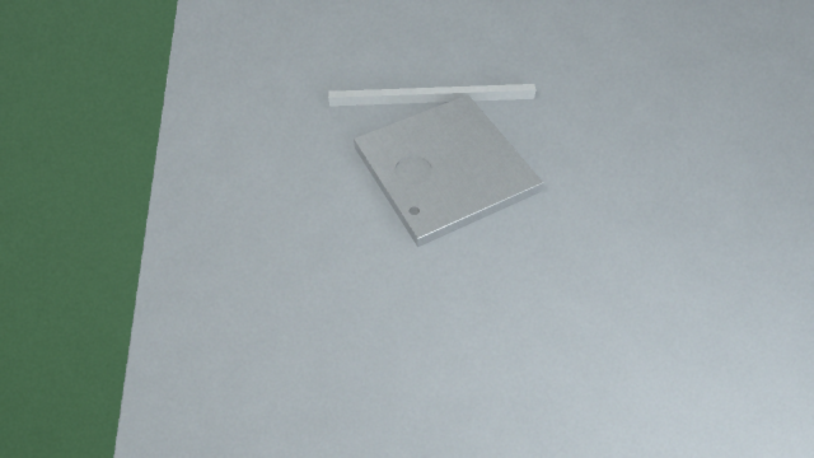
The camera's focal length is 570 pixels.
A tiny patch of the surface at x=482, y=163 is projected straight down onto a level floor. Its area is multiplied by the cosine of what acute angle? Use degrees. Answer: 0°.
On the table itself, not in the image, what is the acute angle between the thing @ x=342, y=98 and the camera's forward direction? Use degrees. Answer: 90°.
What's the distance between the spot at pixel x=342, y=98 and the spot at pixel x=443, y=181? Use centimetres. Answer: 18.6 cm.
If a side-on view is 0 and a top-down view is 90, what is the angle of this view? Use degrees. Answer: 55°.
